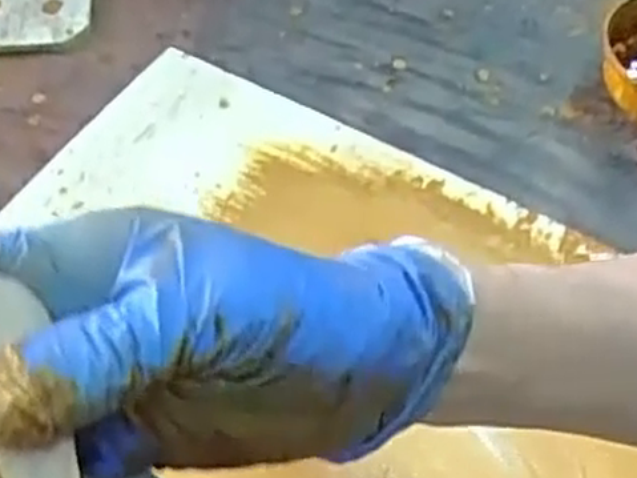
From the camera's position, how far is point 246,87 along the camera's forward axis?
665 mm

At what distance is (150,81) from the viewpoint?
0.65 meters

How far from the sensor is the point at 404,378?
0.795ft

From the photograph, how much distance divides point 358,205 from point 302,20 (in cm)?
17.0

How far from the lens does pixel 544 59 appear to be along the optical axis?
691 millimetres

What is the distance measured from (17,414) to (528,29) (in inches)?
23.29

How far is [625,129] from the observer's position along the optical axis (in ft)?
2.13

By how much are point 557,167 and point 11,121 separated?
360 millimetres

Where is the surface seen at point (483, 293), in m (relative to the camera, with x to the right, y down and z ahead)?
(0.044, 0.015, 0.267)

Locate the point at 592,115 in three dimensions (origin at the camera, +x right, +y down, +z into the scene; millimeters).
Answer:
(182, -83, 657)

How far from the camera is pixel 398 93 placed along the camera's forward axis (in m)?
0.66

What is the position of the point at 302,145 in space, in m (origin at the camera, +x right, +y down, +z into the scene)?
(-0.011, -0.061, 0.637)

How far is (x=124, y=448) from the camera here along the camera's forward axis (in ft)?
0.77

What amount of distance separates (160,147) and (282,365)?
0.44 meters

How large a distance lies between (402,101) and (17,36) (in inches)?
10.78

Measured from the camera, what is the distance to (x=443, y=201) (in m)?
0.61

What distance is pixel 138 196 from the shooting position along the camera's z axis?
2.002 ft
